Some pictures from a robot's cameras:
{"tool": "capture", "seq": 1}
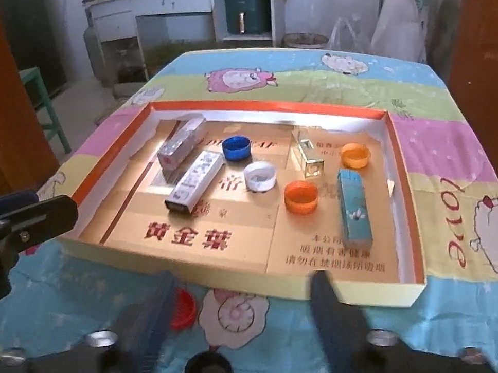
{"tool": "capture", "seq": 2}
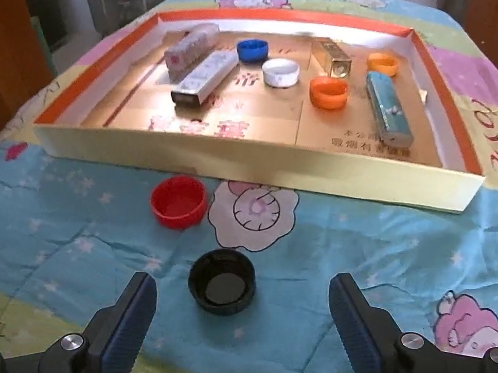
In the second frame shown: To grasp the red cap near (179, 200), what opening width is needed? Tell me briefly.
Looks like 31 mm.
